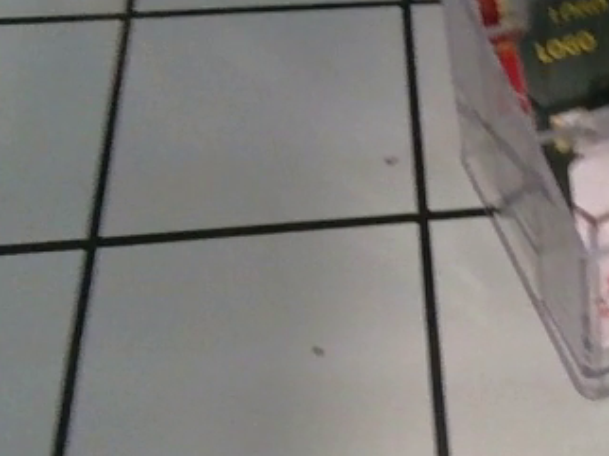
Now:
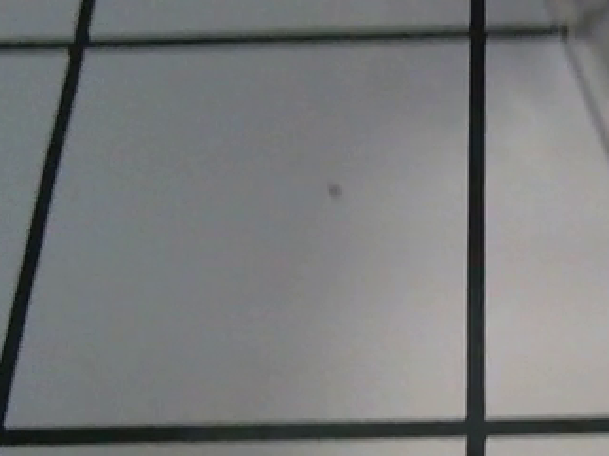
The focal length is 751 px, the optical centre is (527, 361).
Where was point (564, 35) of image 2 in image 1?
[492, 215]
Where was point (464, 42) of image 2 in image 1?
[412, 225]
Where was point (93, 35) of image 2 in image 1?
[103, 235]
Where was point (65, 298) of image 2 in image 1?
out of view
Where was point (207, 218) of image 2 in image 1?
[212, 381]
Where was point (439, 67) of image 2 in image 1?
[394, 245]
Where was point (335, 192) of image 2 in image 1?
[318, 351]
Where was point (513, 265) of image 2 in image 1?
[468, 401]
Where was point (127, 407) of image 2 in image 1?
out of view
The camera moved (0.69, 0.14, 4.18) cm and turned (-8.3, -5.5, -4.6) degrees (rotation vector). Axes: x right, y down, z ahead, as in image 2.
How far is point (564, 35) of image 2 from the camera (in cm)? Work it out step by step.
In image 1: (492, 215)
Lens distortion: small
Corrected for the turn = (492, 215) rotated by (8.3, 5.5, 4.6) degrees = (581, 98)
Parallax in y = 98 - 35 = 63 px
Pixels from centre = 98 - 361 = -263 px
Depth = (focal length * move down - pixels from centre * move ahead) / parallax = (751 * 0.14 - (-263) * 4.18) / 63 = (105.14 - (-1099.34)) / 63 = 1204.48 / 63 = 19.1 cm
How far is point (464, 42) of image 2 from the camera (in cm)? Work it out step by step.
In image 1: (412, 225)
Lens distortion: small
Corrected for the turn = (412, 225) rotated by (8.3, 5.5, 4.6) degrees = (498, 104)
Parallax in y = 104 - 42 = 62 px
Pixels from centre = 104 - 361 = -257 px
Depth = (focal length * move down - pixels from centre * move ahead) / parallax = (751 * 0.14 - (-257) * 4.18) / 62 = (105.14 - (-1074.26)) / 62 = 1179.4 / 62 = 19.0 cm
